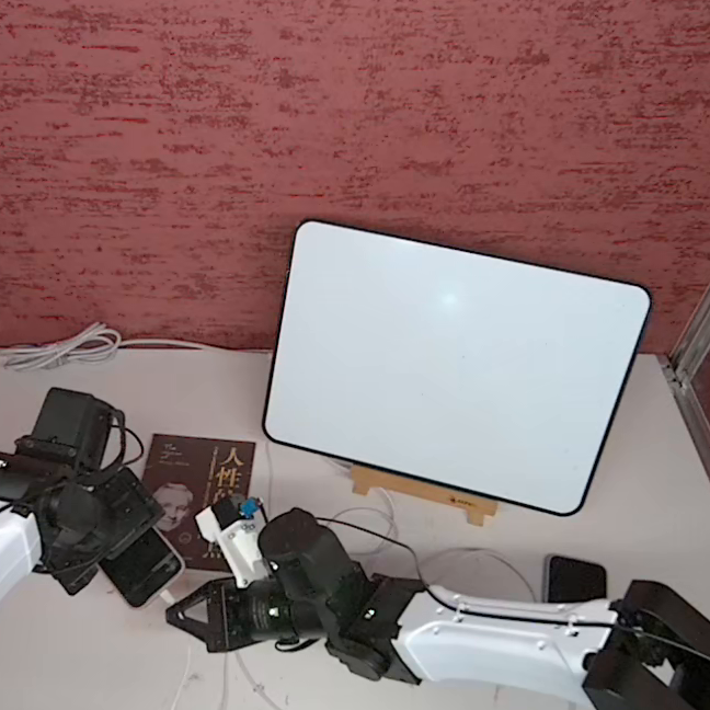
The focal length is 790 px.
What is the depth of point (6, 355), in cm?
119.8
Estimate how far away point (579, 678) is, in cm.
50.3
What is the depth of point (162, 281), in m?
1.166
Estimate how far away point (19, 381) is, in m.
1.204
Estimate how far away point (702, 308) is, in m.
1.178
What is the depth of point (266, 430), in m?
1.058
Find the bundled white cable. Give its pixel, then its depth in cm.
(91, 343), 121.8 cm
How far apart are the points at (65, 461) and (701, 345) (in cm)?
103.9
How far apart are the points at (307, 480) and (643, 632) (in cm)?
58.0
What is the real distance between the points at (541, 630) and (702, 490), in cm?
69.0
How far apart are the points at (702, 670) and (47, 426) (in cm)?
51.0
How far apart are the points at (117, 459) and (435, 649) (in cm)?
32.1
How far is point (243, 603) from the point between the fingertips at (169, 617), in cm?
11.2
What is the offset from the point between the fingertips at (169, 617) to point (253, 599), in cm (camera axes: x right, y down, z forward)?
8.9, -3.4, -7.4
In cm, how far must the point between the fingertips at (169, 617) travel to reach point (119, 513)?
13.9
